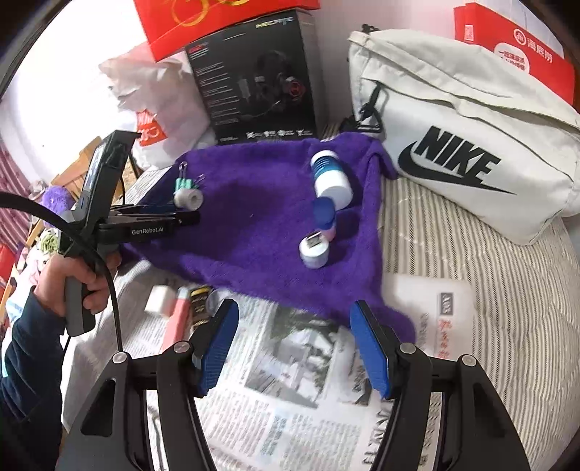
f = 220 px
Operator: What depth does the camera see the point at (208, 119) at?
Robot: Roughly 37.5 cm
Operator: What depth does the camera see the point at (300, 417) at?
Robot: Roughly 12.8 cm
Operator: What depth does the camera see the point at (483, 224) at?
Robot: Roughly 19.6 cm
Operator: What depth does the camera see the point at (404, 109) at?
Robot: Roughly 18.5 cm
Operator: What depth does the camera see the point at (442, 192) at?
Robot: Roughly 21.7 cm
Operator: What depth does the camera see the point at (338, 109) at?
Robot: Roughly 37.5 cm
